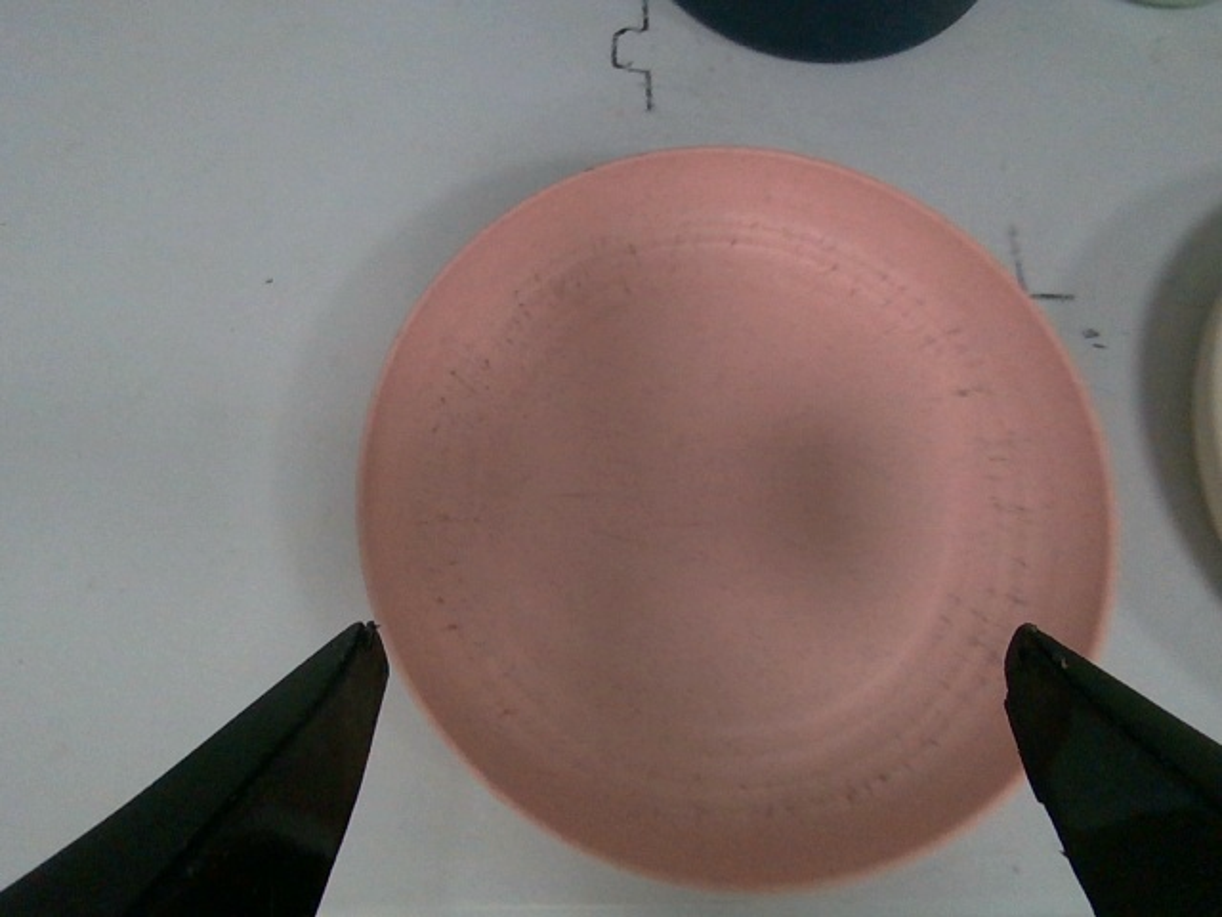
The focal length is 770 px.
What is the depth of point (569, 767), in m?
0.219
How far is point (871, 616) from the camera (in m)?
0.240
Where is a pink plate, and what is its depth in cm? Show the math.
Position in the image: (732, 472)
Endpoints: (549, 826), (916, 202)
Span in the image = √((916 − 549)² + (826 − 202)²) = 724 px
True span ≈ 22.4 cm
Distance = focal length × true span ÷ span in the image = 770 × 22.4 ÷ 724 = 23.8 cm
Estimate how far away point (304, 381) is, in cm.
25.4
